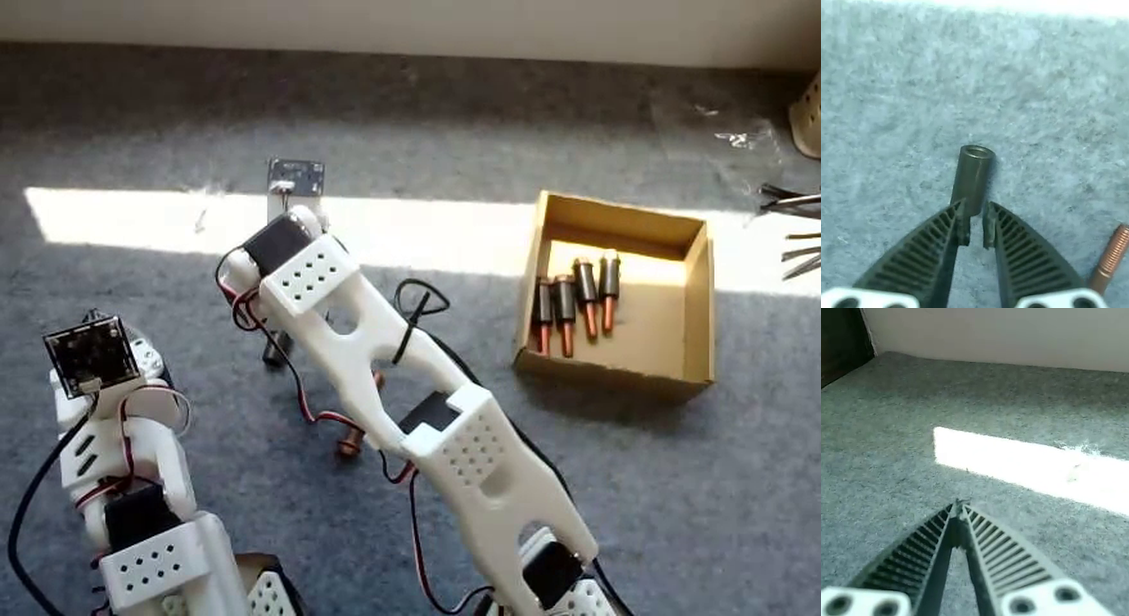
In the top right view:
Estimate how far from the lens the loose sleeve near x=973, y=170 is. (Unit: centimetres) 14.3
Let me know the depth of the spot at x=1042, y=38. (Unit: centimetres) 13.2
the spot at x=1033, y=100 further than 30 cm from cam No.
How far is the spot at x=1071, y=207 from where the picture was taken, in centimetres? 15.5
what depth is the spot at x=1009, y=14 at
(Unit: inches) 5.2
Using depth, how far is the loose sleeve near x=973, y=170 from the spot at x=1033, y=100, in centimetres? 4.6
